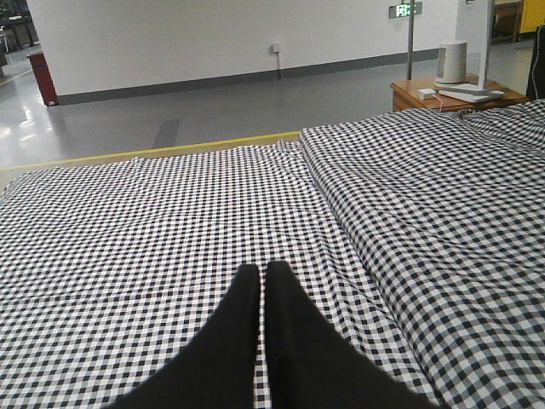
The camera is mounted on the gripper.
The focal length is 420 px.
The distance from the camera to pixel (473, 347) is 21.1 inches.
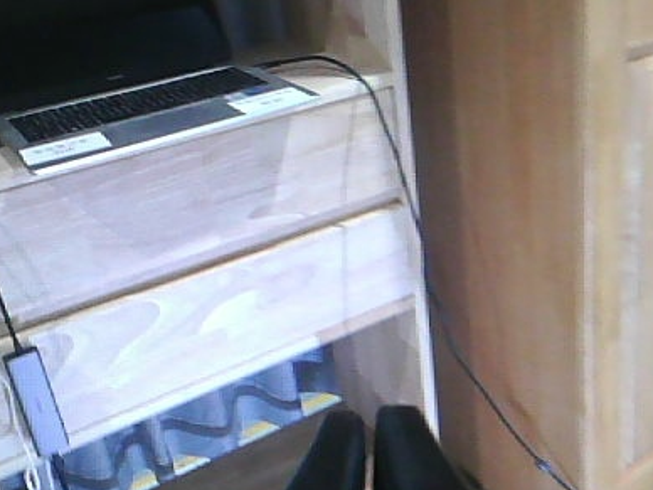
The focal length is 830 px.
The distance from the camera to pixel (281, 383) is 61.2 inches.
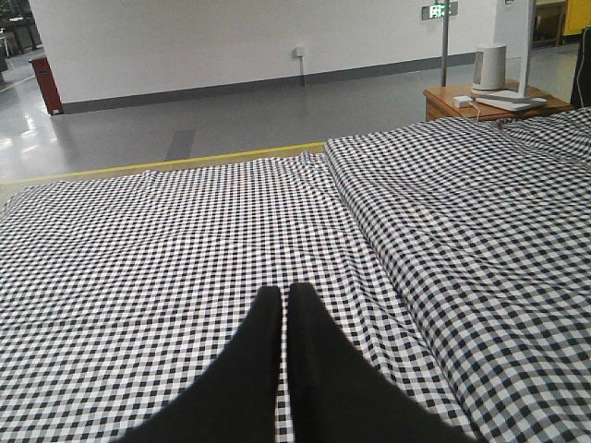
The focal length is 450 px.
The distance from the camera to pixel (460, 346) is 24.0 inches.
